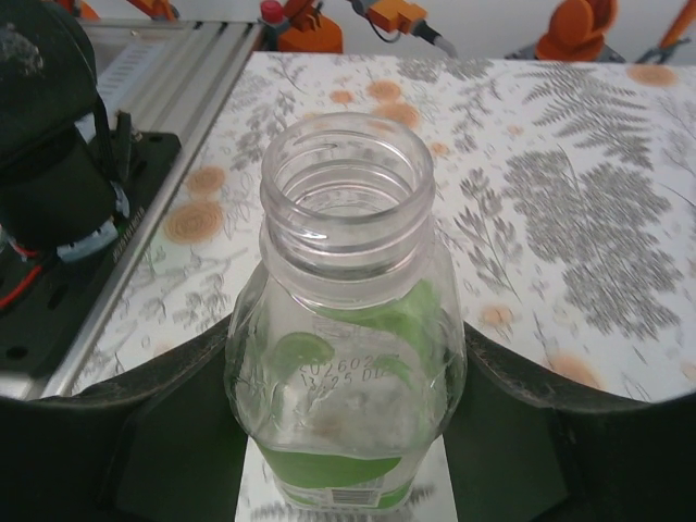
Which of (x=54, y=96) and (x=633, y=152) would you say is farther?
(x=633, y=152)

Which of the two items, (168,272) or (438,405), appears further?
(168,272)

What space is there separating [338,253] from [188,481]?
0.173 feet

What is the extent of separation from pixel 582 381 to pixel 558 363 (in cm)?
1.3

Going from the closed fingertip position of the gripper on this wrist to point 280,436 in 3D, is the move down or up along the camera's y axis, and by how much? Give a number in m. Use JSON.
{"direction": "down", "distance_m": 0.023}

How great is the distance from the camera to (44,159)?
21.5 cm

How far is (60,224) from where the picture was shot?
0.24 meters

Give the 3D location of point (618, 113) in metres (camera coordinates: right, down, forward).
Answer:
(0.219, -0.119, 0.347)

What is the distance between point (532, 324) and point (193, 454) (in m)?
0.20

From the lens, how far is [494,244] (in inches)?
10.45

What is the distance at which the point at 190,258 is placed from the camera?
0.27 m

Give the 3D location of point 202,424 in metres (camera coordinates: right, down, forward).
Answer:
(-0.031, 0.034, 0.088)

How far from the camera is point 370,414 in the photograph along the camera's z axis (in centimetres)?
9.9

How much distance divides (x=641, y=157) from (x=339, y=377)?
1.052ft

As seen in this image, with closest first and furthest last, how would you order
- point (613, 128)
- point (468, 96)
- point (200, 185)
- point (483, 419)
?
point (483, 419)
point (200, 185)
point (613, 128)
point (468, 96)

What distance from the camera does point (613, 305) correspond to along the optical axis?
23.5cm

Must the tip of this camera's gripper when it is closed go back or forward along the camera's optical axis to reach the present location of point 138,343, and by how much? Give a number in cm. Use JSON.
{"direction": "forward", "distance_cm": 8.1}

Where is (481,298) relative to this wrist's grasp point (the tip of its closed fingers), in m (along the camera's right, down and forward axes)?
(0.076, 0.003, 0.092)

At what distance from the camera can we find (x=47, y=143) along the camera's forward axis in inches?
8.31

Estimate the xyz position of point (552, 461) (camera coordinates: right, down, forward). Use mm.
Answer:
(30, 30, 62)

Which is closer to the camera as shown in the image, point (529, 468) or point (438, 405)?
point (529, 468)

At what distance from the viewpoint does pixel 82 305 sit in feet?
0.79

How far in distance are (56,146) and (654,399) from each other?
32.2 cm

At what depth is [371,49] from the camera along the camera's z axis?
0.48 metres

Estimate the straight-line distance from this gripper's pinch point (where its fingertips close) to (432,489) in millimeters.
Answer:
94

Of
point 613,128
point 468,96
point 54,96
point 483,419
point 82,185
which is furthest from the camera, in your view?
point 468,96

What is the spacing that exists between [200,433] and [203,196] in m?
0.24
